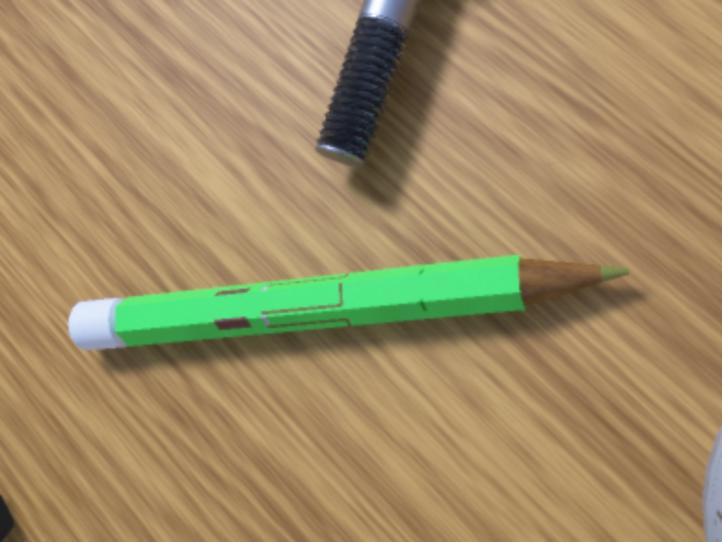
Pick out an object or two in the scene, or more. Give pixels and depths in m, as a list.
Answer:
- pencil [330, 300]: 0.153 m
- bolt [389, 10]: 0.155 m

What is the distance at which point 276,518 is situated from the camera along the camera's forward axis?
15.9 cm

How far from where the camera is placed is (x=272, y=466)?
161 millimetres

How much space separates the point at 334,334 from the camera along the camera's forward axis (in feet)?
0.529

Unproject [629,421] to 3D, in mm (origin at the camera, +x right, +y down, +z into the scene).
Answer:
(44, 25, 142)

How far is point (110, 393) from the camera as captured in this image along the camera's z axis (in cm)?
17.4

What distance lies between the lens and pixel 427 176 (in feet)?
0.527

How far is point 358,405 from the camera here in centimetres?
15.7

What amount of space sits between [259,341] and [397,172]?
0.041m

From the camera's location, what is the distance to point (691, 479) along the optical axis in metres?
0.137

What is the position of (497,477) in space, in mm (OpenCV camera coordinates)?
(23, 35, 147)

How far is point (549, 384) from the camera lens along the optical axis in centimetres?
14.7
